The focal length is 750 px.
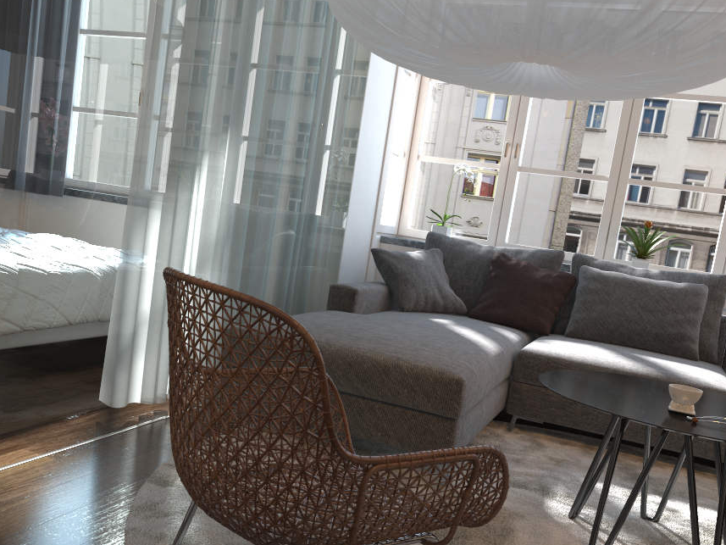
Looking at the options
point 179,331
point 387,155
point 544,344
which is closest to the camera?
point 179,331

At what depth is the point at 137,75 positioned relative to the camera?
2.49 meters

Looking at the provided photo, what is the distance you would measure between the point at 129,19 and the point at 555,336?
2.63 meters

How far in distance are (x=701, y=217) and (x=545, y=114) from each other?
46.2ft

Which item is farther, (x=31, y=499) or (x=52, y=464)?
(x=52, y=464)

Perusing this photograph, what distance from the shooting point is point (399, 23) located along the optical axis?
7.73 feet

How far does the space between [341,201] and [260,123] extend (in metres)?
1.06

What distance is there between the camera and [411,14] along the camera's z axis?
2.27m

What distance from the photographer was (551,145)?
59764 millimetres

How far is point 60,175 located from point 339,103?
2.03 meters

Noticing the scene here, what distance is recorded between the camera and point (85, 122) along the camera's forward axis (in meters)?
2.30

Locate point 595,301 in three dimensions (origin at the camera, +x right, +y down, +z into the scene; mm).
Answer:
(1233, 154, 3987)

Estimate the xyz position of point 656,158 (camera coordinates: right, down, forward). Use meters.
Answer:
(21.74, -8.35, 56.48)

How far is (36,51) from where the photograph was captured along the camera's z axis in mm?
2088

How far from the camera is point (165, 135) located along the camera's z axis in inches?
105

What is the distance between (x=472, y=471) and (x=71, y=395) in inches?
57.3

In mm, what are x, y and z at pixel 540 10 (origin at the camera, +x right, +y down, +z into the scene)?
(475, -698, 2064)

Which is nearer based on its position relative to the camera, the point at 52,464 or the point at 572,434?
the point at 52,464

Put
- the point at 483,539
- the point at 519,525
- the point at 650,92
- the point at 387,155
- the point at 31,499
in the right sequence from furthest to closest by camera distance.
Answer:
the point at 387,155, the point at 650,92, the point at 519,525, the point at 483,539, the point at 31,499

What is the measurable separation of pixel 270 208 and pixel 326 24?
3.19 feet

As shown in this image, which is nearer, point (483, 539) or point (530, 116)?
point (483, 539)

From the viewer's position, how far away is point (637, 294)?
396cm

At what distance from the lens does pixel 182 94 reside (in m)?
2.73
